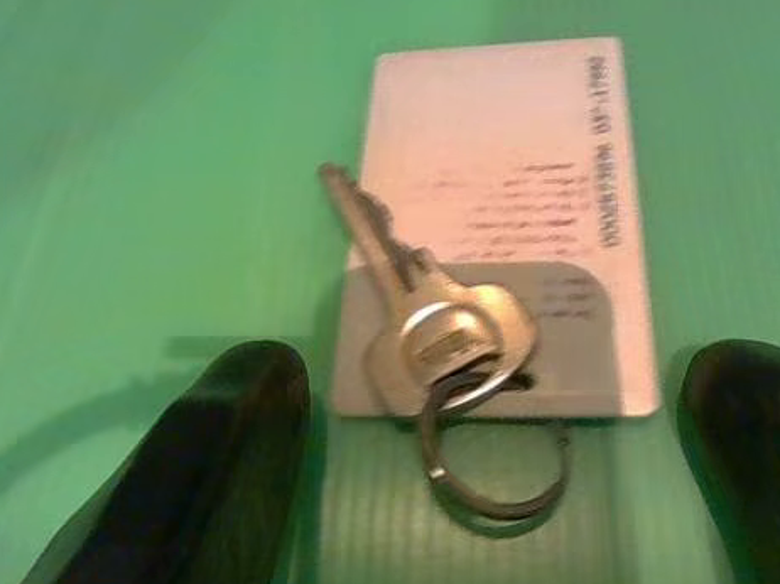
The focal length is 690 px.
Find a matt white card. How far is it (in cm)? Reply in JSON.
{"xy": [500, 156], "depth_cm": 12.2}
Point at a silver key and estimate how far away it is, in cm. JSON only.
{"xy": [446, 326], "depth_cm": 10.4}
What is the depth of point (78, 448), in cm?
11.1
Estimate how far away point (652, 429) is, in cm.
10.4
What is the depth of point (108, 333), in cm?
11.9
